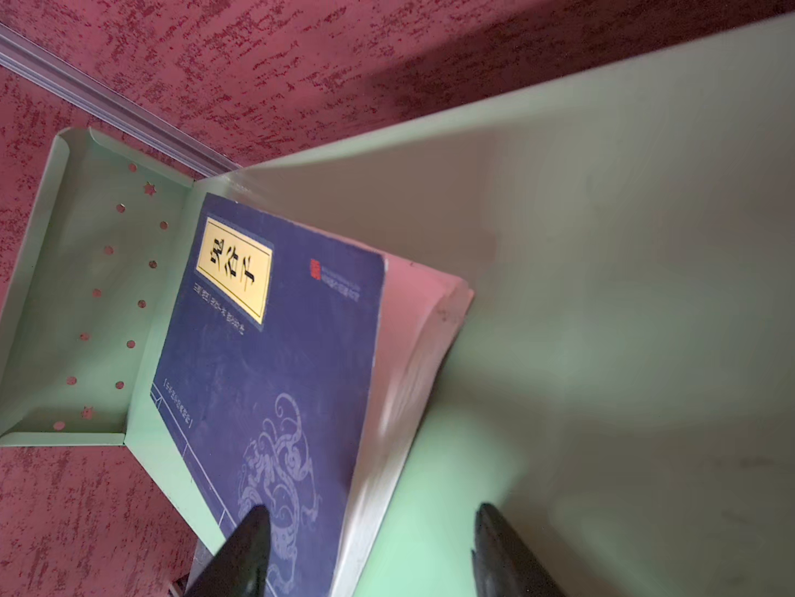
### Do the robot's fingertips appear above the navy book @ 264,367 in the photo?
no

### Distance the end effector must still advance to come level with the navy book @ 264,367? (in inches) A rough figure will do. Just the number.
2

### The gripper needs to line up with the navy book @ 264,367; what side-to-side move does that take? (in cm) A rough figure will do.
left: 4

